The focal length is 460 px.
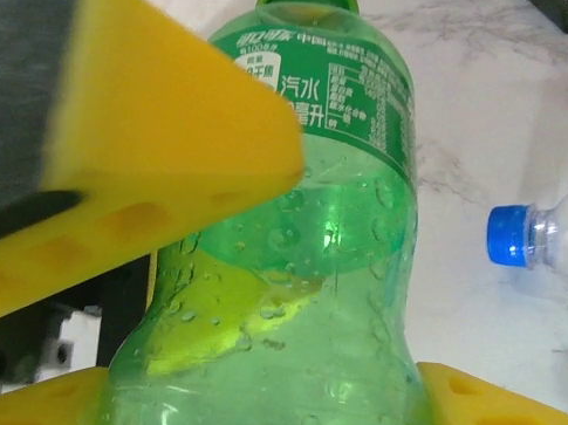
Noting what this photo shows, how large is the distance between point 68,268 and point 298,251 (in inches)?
1.42

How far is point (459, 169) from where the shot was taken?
0.304 m

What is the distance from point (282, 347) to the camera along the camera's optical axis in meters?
0.070

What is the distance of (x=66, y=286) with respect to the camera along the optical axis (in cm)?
6.2

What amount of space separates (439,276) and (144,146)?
0.241 m

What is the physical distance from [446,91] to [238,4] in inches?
14.65

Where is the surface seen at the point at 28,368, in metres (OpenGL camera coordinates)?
(-0.069, -0.042, -0.119)

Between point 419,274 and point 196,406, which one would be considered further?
point 419,274

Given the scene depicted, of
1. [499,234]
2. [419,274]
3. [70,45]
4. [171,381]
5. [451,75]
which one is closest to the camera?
[70,45]

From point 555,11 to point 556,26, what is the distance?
0.011 metres

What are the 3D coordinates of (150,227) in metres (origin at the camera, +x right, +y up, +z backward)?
(-0.017, -0.002, -0.058)

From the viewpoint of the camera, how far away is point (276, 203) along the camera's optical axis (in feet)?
0.255

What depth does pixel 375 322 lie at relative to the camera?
0.255 feet

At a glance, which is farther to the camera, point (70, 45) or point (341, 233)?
point (341, 233)

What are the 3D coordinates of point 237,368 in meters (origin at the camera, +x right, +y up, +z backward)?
(-0.007, -0.023, -0.068)

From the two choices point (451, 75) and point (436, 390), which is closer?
point (436, 390)

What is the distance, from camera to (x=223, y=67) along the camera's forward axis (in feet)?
0.201

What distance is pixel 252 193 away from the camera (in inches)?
2.42

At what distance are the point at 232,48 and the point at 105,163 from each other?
6.2cm

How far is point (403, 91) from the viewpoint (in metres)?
0.105

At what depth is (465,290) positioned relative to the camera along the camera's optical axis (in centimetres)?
25.2

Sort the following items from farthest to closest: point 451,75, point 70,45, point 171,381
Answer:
point 451,75 → point 171,381 → point 70,45

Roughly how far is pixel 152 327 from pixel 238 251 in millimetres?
20
